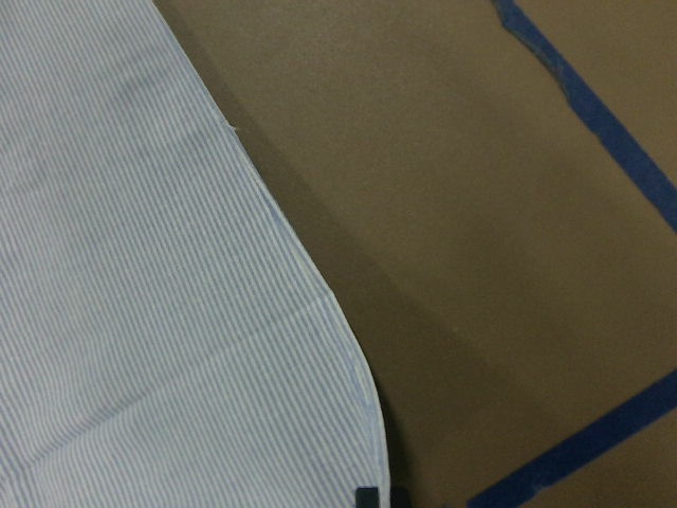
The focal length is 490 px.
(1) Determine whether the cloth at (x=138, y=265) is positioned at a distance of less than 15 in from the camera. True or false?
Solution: true
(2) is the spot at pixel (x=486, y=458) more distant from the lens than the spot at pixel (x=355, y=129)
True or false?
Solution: false
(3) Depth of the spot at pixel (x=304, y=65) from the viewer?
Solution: 8 in
